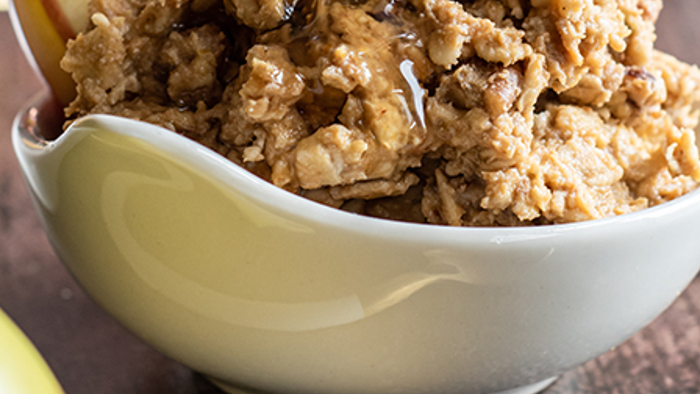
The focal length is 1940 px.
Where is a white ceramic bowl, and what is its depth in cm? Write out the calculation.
Position in the image: (358, 277)
Edges: (52, 239), (671, 302)
Apparent size = √((671 − 52)² + (302 − 239)²) = 622 px
Physical size ≈ 10.4 cm
Depth = focal length × physical size ÷ apparent size = 1940 × 10.4 ÷ 622 = 32.4 cm
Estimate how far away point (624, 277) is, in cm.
32.5
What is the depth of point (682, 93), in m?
0.357
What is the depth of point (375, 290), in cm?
31.6
